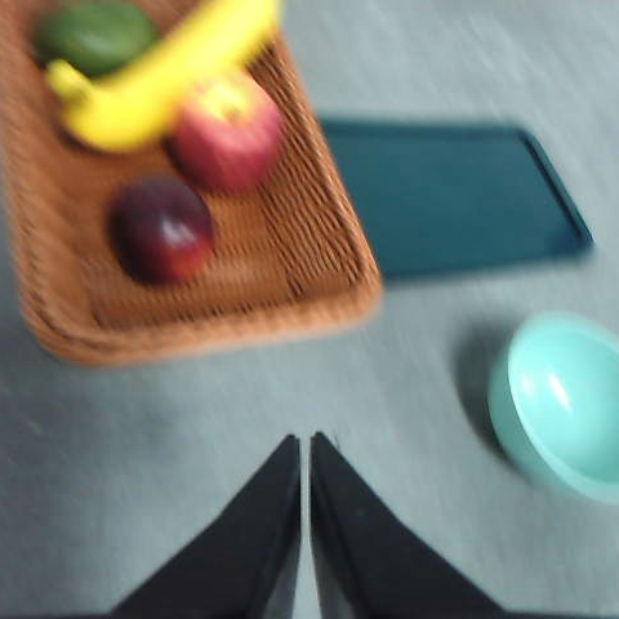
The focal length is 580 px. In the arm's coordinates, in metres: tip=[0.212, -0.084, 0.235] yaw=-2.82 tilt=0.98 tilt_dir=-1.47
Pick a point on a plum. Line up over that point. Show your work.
Plum: at (161, 231)
Where the gripper would land: (180, 600)
Offset right in the image: about -0.039 m
Offset up in the image: about 0.168 m
Image right, in the arm's axes = (cos(yaw), sin(yaw)) = (cos(-2.82), sin(-2.82)) = (-0.949, -0.316)
Image up, in the arm's axes = (-sin(yaw), cos(yaw)) = (0.316, -0.949)
Move = offset right * image right + offset up * image up = -0.039 * (-0.949, -0.316) + 0.168 * (0.316, -0.949) = (0.090, -0.147) m
Goal = tip + move = (0.212, -0.084) + (0.090, -0.147) = (0.302, -0.231) m
Distance to move = sqrt(0.090^2 + (-0.147)^2) = 0.172 m
Lined up before moving (within 0.02 m)? 0.172 >= 0.02, so no
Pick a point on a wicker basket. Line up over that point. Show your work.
Wicker basket: at (310, 276)
Where the gripper would land: (180, 600)
Offset right in the image: about 0.058 m
Offset up in the image: about 0.188 m
Image right, in the arm's axes = (cos(yaw), sin(yaw)) = (cos(-2.82), sin(-2.82)) = (-0.949, -0.316)
Image up, in the arm's axes = (-sin(yaw), cos(yaw)) = (0.316, -0.949)
Move = offset right * image right + offset up * image up = 0.058 * (-0.949, -0.316) + 0.188 * (0.316, -0.949) = (0.004, -0.197) m
Goal = tip + move = (0.212, -0.084) + (0.004, -0.197) = (0.216, -0.281) m
Distance to move = sqrt(0.004^2 + (-0.197)^2) = 0.197 m
Lined up before moving (within 0.02 m)? 0.197 >= 0.02, so no
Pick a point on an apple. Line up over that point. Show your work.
Apple: at (226, 129)
Where the gripper would land: (180, 600)
Offset right in the image: about -0.012 m (measured parallel to the ground, though from here the point appears right of the landing spot)
Offset up in the image: about 0.245 m
Image right, in the arm's axes = (cos(yaw), sin(yaw)) = (cos(-2.82), sin(-2.82)) = (-0.949, -0.316)
Image up, in the arm's axes = (-sin(yaw), cos(yaw)) = (0.316, -0.949)
Move = offset right * image right + offset up * image up = -0.012 * (-0.949, -0.316) + 0.245 * (0.316, -0.949) = (0.089, -0.229) m
Goal = tip + move = (0.212, -0.084) + (0.089, -0.229) = (0.301, -0.313) m
Distance to move = sqrt(0.089^2 + (-0.229)^2) = 0.246 m
Lined up before moving (within 0.02 m)? 0.246 >= 0.02, so no
